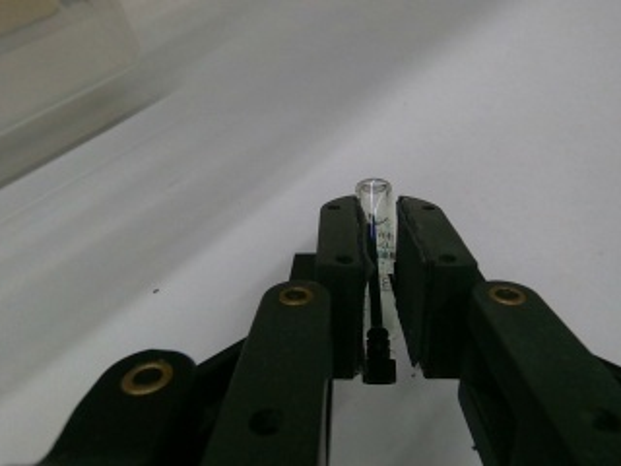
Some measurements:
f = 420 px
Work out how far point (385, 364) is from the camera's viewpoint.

About 8.6 centimetres.

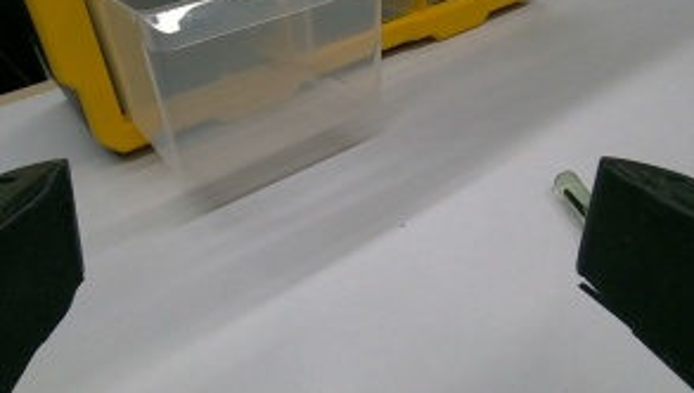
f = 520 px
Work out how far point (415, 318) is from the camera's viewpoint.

About 18.4 centimetres.

